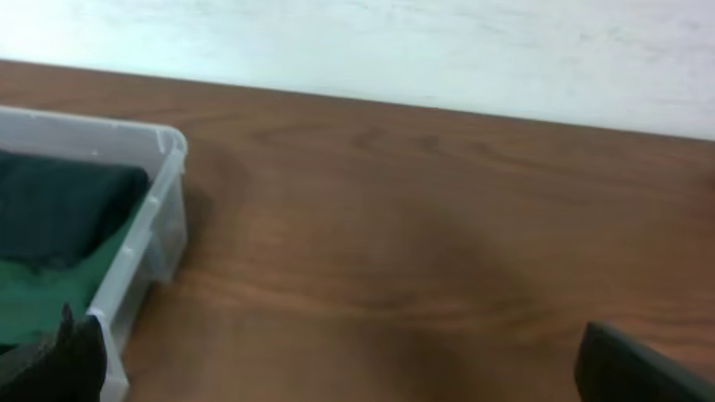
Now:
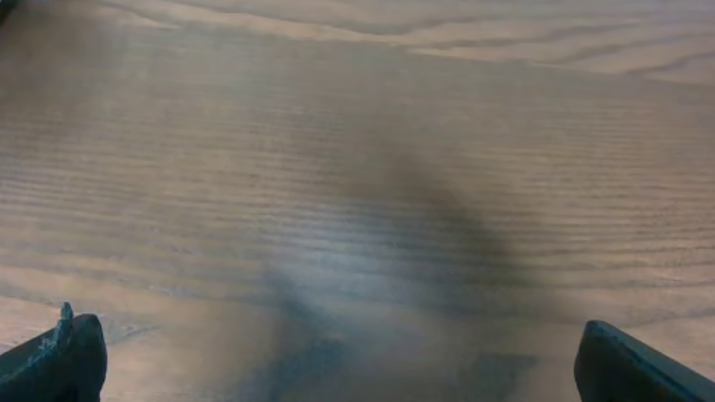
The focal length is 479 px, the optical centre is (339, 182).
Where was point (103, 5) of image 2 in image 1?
[203, 286]
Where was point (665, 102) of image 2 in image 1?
[560, 364]
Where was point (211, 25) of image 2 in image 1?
[269, 304]
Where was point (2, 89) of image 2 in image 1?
[147, 357]
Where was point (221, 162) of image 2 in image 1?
out of view
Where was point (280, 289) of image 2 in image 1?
out of view
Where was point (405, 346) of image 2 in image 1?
out of view
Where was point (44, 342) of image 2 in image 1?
on the gripper
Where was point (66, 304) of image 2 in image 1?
out of view
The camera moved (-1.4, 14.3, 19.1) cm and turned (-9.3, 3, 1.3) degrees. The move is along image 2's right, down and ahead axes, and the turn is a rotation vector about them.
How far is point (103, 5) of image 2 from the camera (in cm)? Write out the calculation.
In image 1: (203, 286)
Lens distortion: small
With the camera's turn undone = (203, 286) rotated by (9.3, -3, -1.3) degrees = (180, 211)
Disparity in y = 211 - 5 = 206 px
Pixels from centre = 211 - 182 = 29 px
Depth = (focal length * move down - pixels from centre * move ahead) / disparity = (479 * 14.3 - 29 * 19.1) / 206 = (6849.7 - 553.9) / 206 = 6295.8 / 206 = 30.6 cm
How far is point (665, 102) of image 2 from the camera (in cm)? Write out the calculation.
In image 1: (560, 364)
Lens distortion: small
With the camera's turn undone = (560, 364) rotated by (9.3, -3, -1.3) degrees = (524, 272)
Disparity in y = 272 - 102 = 170 px
Pixels from centre = 272 - 182 = 90 px
Depth = (focal length * move down - pixels from centre * move ahead) / disparity = (479 * 14.3 - 90 * 19.1) / 170 = (6849.7 - 1719) / 170 = 5130.7 / 170 = 30.2 cm
